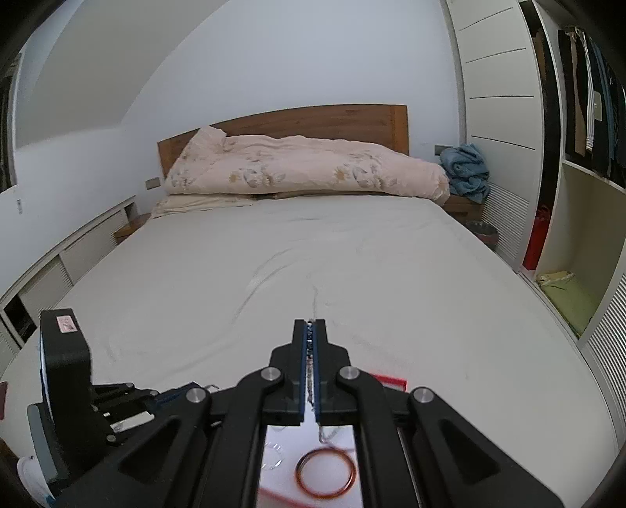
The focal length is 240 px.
estimated depth of point (436, 174):
1.050 metres
point (316, 138) camera distance:
1.417 metres
Euclidean distance point (334, 145) to point (317, 204):
0.488 metres
shallower of point (318, 113) and point (143, 402):
Point (143, 402)
spatial distance point (318, 113) to point (436, 174):
0.832 metres
point (334, 145) camera distance:
1.298 metres
